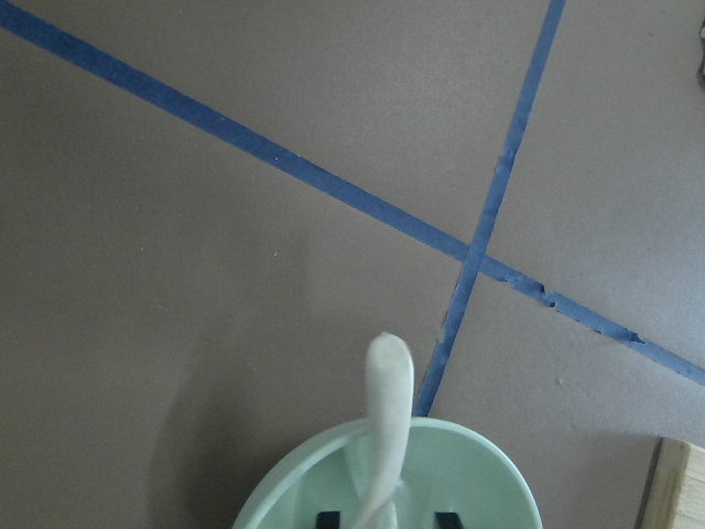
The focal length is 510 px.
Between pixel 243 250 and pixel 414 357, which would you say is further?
pixel 414 357

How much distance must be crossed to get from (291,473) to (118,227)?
0.115 meters

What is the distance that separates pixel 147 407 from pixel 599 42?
313mm

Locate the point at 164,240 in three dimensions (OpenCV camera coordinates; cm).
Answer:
(-7.6, -1.1, 20.8)

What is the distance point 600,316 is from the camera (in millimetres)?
302

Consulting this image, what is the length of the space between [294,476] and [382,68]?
7.28 inches

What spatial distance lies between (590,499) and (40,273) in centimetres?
30.7

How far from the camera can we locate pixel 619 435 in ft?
1.009

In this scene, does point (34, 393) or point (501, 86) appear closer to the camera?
point (34, 393)

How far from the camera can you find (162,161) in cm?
20.8

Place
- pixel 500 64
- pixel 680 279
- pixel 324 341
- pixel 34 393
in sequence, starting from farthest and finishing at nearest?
pixel 680 279
pixel 500 64
pixel 324 341
pixel 34 393

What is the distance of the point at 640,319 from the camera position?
1.034 ft

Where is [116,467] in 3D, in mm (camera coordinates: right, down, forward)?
(-93, 78, 200)

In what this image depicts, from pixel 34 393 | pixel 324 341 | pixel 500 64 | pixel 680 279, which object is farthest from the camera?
pixel 680 279

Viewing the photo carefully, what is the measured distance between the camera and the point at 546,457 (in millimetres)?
285

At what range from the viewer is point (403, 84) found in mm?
251

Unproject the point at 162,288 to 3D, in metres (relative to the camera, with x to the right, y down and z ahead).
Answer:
(-0.077, 0.008, 0.207)

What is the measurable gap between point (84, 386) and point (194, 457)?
52mm

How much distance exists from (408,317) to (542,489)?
0.130 meters

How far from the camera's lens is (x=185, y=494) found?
0.210 metres

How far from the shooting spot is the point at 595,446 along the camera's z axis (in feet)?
0.983

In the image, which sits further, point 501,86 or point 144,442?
point 501,86

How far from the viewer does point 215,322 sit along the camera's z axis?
0.215 metres
